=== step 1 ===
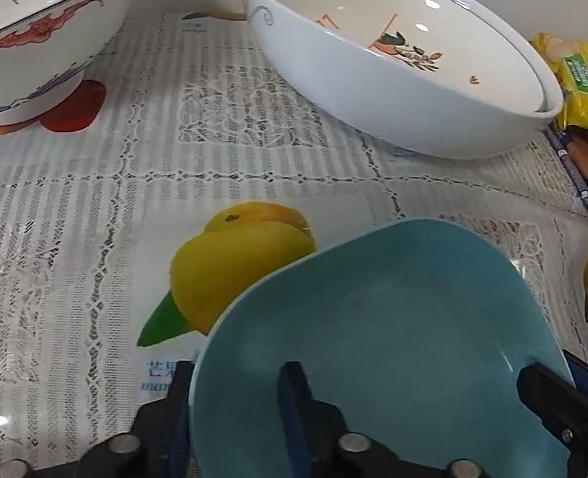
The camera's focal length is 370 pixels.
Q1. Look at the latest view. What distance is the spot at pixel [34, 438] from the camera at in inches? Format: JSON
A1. {"value_in": 3.7}

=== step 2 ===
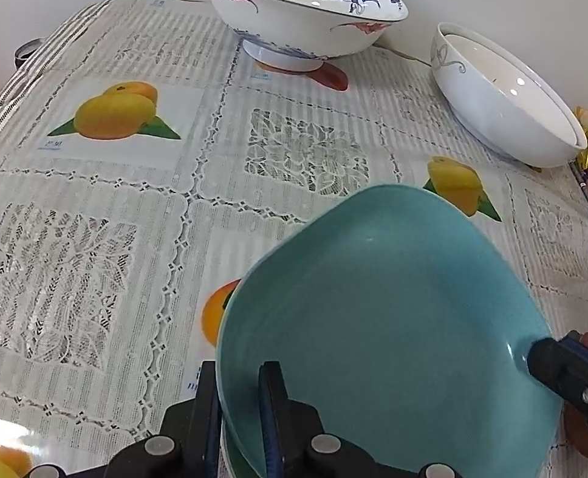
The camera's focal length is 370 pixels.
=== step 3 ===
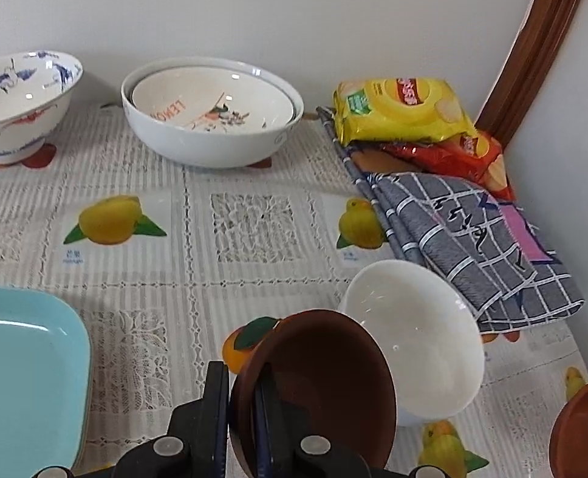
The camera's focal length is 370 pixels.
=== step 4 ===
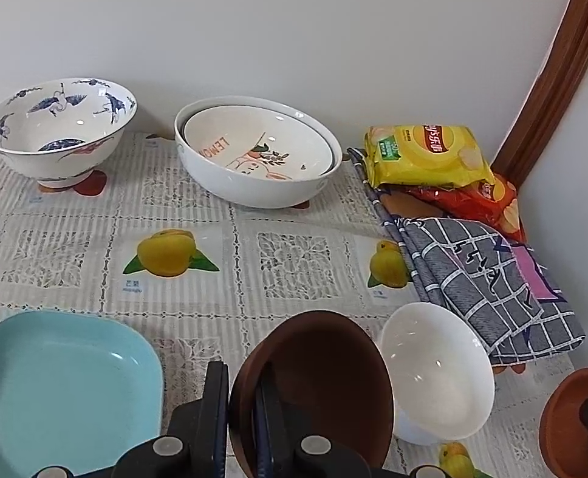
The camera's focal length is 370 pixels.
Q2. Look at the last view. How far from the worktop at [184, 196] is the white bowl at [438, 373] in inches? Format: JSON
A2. {"value_in": 12.8}

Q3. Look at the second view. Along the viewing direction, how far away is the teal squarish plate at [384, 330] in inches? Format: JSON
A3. {"value_in": 5.8}

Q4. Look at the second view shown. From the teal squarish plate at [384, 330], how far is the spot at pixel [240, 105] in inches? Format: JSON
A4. {"value_in": 7.3}

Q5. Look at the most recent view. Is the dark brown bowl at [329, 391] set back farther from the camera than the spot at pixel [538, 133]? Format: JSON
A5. {"value": false}

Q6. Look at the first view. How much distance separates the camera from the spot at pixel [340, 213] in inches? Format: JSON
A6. {"value_in": 6.5}

